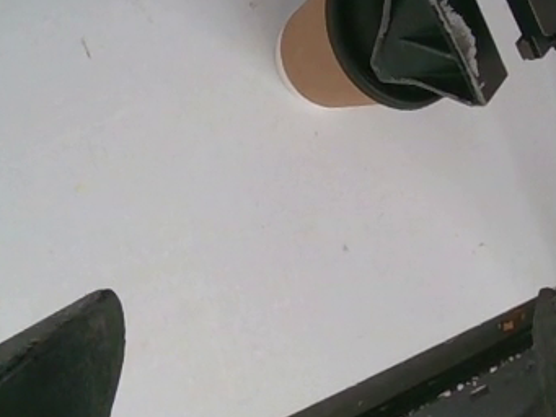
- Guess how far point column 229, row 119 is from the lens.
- 0.421 m
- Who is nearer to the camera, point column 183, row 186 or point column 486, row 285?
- point column 183, row 186
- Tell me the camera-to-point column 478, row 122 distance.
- 0.511 m
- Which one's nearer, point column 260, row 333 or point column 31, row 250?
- point column 31, row 250
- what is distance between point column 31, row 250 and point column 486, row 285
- 0.316 m
